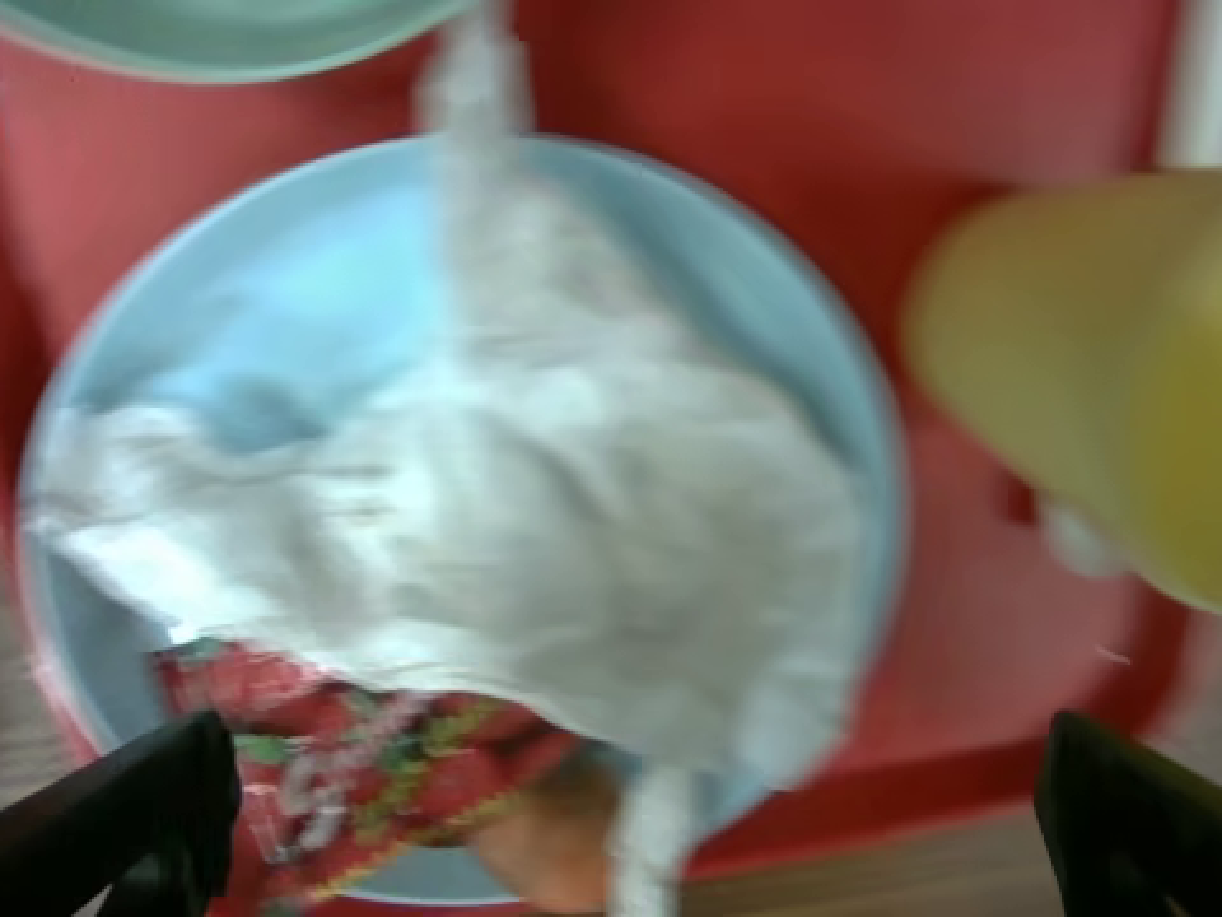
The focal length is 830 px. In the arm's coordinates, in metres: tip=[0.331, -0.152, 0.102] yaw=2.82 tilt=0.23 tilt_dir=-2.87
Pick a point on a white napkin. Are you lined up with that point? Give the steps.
White napkin: at (558, 536)
Where the gripper would land: (564, 505)
Offset right in the image ≈ -0.001 m
Offset up in the image ≈ -0.006 m
Image right, in the arm's axes = (cos(yaw), sin(yaw)) = (cos(2.82), sin(2.82)) = (-0.949, 0.316)
Image up, in the arm's axes = (-sin(yaw), cos(yaw)) = (-0.316, -0.949)
Move = offset right · image right + offset up · image up = -0.001 · (-0.949, 0.316) + (-0.006) · (-0.316, -0.949) = (0.003, 0.005) m
Goal = tip + move = (0.331, -0.152) + (0.003, 0.005) = (0.334, -0.147) m
Distance to move = √(0.003² + 0.005²) = 0.006 m
Lined up (within 0.02 m)? 0.006 < 0.02, so yes
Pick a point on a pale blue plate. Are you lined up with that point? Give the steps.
Pale blue plate: at (271, 317)
Where the gripper would land: (564, 505)
Offset right in the image ≈ -0.055 m
Offset up in the image ≈ 0.038 m
Image right, in the arm's axes = (cos(yaw), sin(yaw)) = (cos(2.82), sin(2.82)) = (-0.949, 0.316)
Image up, in the arm's axes = (-sin(yaw), cos(yaw)) = (-0.316, -0.949)
Move = offset right · image right + offset up · image up = -0.055 · (-0.949, 0.316) + 0.038 · (-0.316, -0.949) = (0.040, -0.053) m
Goal = tip + move = (0.331, -0.152) + (0.040, -0.053) = (0.371, -0.205) m
Distance to move = √(0.040² + (-0.053)²) = 0.066 m
Lined up (within 0.02 m)? 0.066 ≥ 0.02, so no
